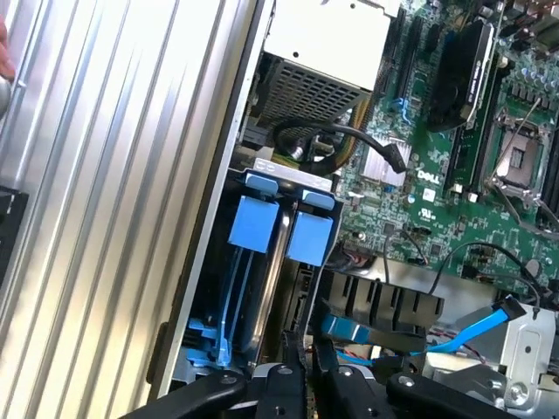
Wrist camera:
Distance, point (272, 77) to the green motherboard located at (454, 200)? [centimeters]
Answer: 25.5 cm
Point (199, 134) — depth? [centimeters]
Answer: 33.3 cm
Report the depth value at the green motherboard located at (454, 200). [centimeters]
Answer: 35.7 cm
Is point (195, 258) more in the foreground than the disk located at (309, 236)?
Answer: Yes
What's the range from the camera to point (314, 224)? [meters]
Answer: 0.189 m
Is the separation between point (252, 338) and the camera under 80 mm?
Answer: No
